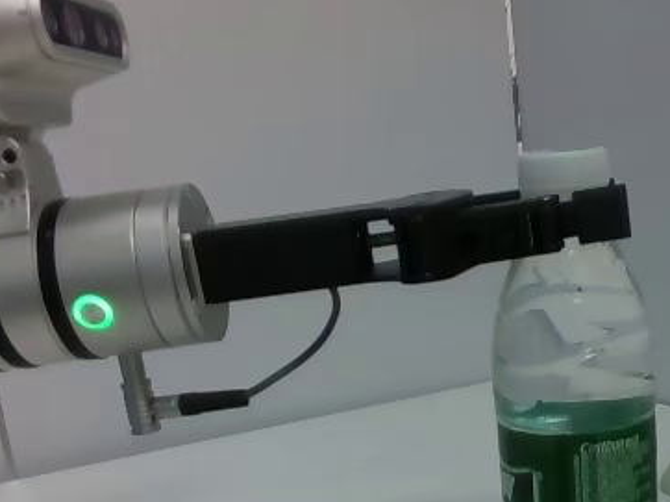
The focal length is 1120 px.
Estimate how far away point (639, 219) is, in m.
0.776
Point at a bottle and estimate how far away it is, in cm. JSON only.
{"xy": [572, 376], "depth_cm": 39.9}
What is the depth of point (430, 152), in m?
0.861
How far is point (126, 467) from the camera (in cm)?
75.0
